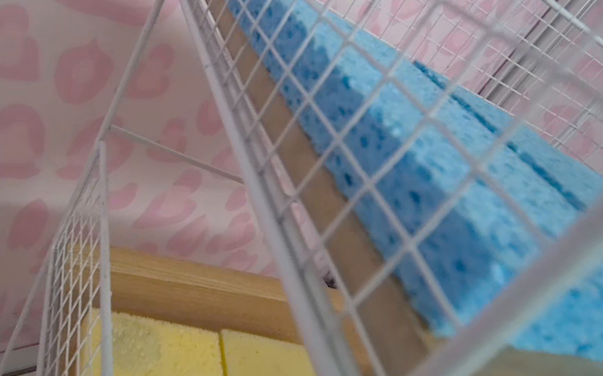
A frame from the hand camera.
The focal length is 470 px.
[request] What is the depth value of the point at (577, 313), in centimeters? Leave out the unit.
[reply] 9.6
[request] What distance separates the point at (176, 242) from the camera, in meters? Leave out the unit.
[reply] 0.521
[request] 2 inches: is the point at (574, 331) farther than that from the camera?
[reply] Yes
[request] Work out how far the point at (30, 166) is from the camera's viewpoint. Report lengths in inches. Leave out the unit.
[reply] 12.8
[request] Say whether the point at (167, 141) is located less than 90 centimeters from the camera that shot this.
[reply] Yes
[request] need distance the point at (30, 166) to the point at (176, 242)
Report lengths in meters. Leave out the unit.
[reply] 0.218
